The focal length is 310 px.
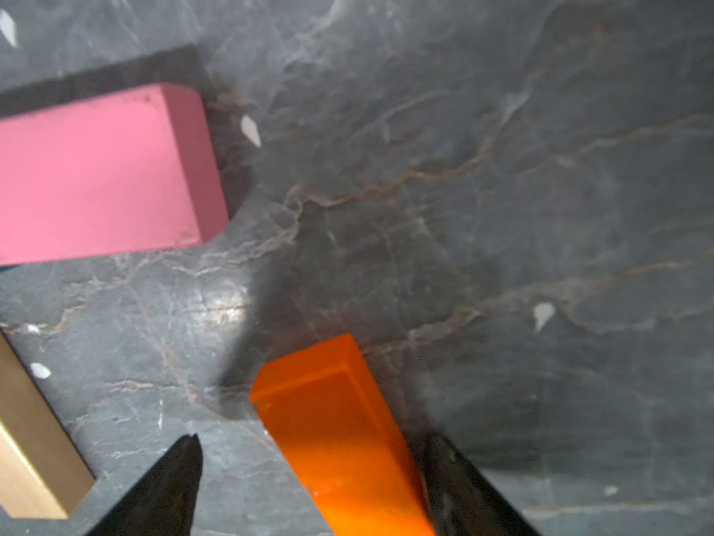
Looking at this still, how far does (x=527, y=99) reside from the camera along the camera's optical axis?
65mm

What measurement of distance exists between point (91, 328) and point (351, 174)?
9.4cm

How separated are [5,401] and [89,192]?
0.090 metres

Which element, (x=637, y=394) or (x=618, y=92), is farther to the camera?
(x=637, y=394)

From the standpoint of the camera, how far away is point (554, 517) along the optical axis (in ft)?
0.350

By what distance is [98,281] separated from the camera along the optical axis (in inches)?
3.32

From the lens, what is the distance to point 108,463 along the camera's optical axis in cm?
11.5

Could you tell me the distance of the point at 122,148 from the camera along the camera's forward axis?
0.187 ft

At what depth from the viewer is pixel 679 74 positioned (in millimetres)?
64

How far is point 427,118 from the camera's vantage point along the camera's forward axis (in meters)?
0.067

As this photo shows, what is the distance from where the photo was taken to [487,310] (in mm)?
82

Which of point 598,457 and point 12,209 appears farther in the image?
point 598,457

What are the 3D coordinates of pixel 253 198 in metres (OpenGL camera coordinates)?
(-0.025, 0.016, -0.074)

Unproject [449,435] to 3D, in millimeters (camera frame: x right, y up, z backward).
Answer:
(27, -47, -97)

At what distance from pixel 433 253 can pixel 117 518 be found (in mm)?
85

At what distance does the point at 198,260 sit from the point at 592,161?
9.2 centimetres
